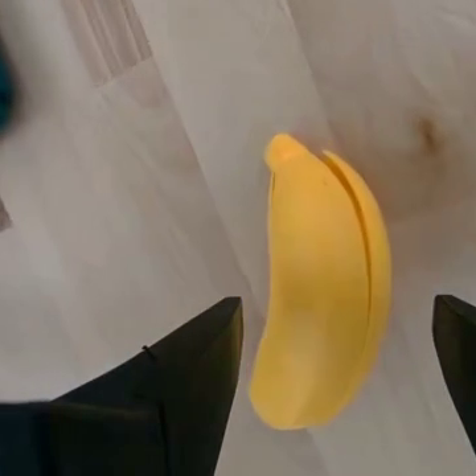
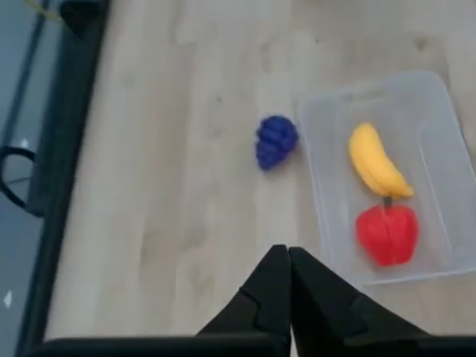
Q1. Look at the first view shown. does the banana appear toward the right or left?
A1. right

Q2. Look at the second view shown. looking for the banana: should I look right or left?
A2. right

